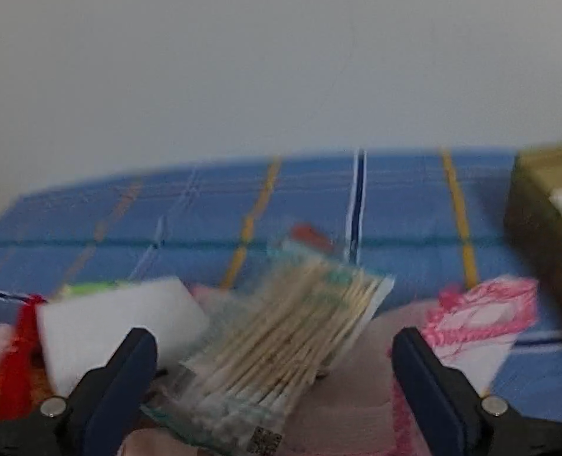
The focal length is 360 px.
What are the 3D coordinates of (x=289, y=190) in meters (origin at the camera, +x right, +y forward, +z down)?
(0.009, 0.348, -0.036)

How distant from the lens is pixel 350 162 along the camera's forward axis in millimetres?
369

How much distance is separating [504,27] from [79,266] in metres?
0.494

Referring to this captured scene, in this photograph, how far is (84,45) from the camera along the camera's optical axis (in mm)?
342

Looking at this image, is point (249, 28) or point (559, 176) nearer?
point (559, 176)

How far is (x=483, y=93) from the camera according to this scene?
1.043 feet

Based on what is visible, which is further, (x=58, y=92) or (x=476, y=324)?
(x=58, y=92)

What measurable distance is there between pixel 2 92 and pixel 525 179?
0.656 m

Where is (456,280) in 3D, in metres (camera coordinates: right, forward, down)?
(0.125, 0.232, 0.037)

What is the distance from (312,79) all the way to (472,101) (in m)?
0.173

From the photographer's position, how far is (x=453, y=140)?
35.7 centimetres

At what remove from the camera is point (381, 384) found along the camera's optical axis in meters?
0.169

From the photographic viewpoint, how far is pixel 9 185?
1.680 ft

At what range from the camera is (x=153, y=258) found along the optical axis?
1.010 feet

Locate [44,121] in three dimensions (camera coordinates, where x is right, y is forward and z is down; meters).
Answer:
(-0.342, 0.422, -0.157)

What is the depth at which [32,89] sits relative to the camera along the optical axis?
15.28 inches

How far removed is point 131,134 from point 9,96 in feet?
0.758

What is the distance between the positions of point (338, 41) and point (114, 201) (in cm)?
31.1

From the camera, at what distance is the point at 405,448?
137 mm

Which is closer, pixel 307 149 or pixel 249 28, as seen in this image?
pixel 249 28

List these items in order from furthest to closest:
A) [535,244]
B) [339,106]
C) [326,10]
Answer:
[339,106], [326,10], [535,244]

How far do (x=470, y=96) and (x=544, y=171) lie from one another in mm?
122

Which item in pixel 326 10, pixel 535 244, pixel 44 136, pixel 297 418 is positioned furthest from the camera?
pixel 44 136
